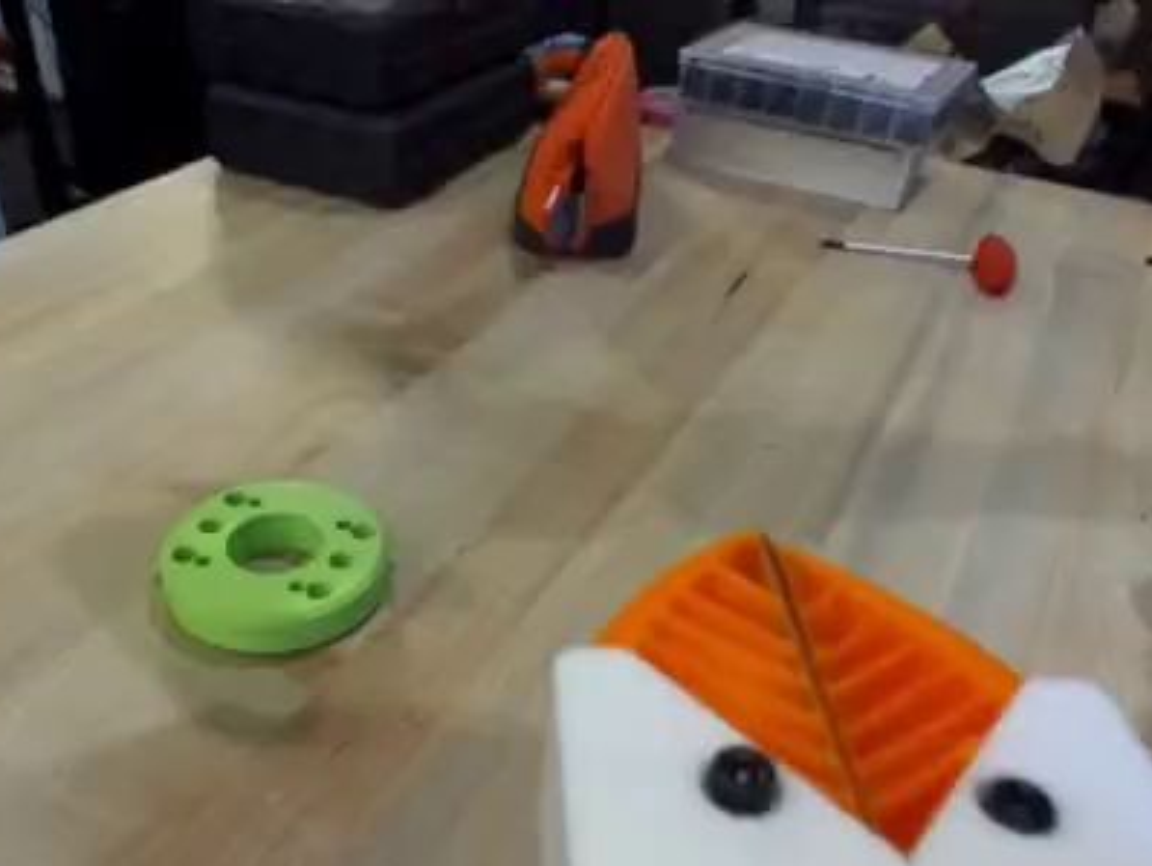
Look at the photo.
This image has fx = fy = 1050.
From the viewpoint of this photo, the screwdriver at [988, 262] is 68.1 cm away.
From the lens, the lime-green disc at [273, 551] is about 43.6 cm away.
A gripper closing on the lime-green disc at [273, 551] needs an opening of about 8.8 cm.
